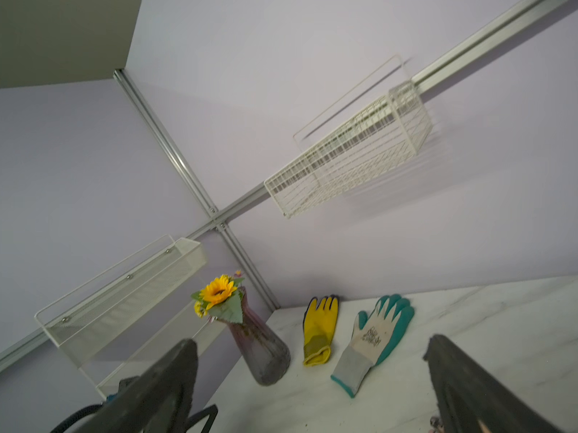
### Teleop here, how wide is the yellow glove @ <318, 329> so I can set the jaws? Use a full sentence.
The yellow glove @ <318, 329> has a width of 82 mm.

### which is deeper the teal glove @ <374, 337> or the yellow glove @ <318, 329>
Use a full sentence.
Ranking the teal glove @ <374, 337> and the yellow glove @ <318, 329> by depth, the farther comes out as the yellow glove.

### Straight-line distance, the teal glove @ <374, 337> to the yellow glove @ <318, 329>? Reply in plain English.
Straight-line distance, the teal glove @ <374, 337> to the yellow glove @ <318, 329>: 165 mm.

